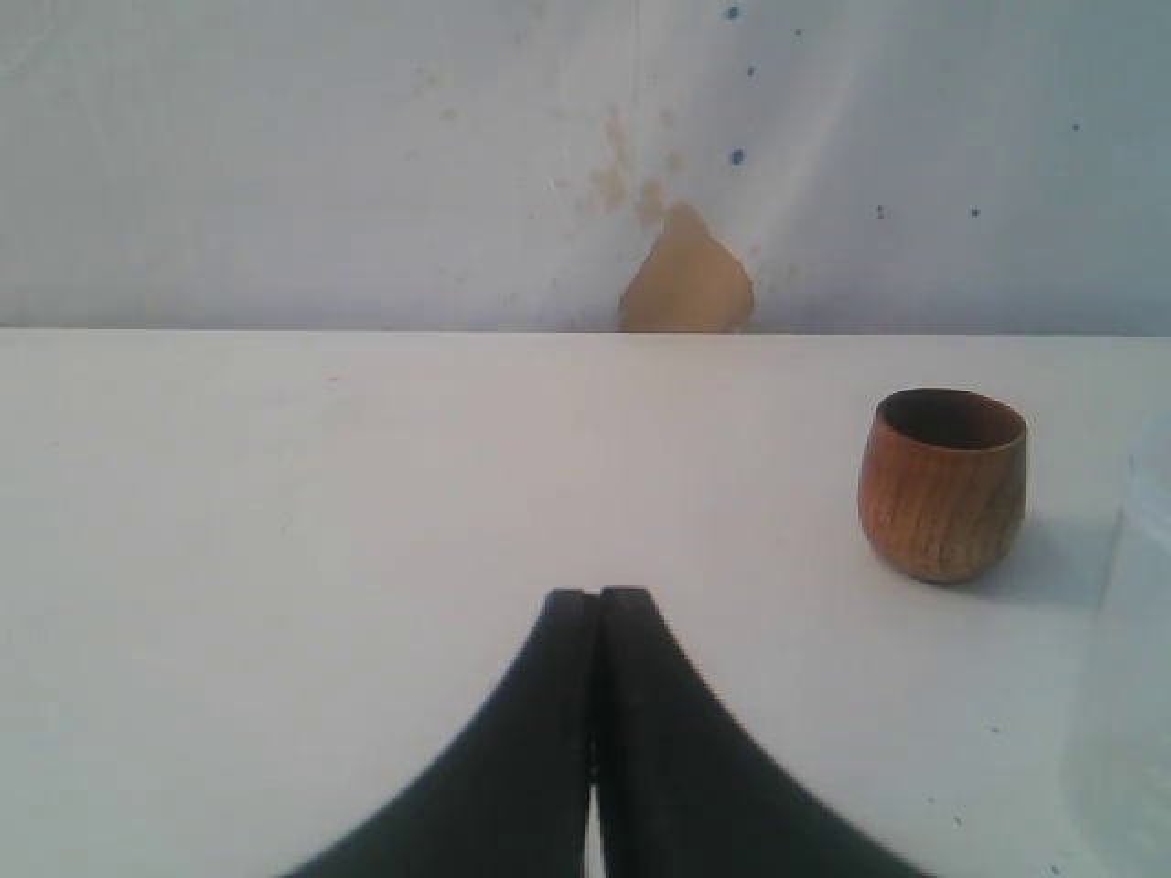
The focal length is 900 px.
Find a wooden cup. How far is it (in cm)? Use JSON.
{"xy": [943, 483], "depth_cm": 34.9}
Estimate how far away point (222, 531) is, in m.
0.433
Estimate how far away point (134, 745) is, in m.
0.314
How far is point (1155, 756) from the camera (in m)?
0.236
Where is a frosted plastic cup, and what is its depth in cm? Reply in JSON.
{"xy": [1126, 716], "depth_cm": 24.6}
